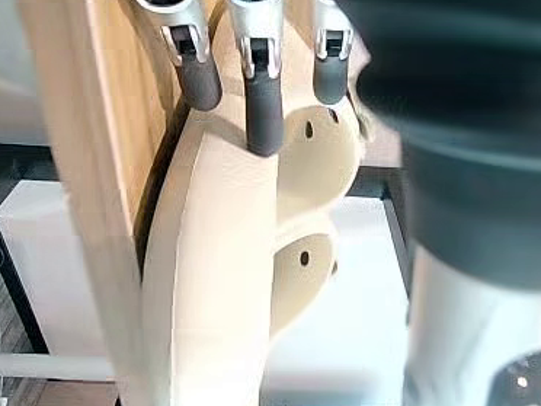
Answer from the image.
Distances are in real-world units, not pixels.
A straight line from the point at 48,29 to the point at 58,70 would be 0.6 centimetres long.
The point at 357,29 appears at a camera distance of 6.3 centimetres.
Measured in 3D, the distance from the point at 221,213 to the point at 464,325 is 6.0 centimetres.
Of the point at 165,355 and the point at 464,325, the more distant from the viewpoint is the point at 165,355.
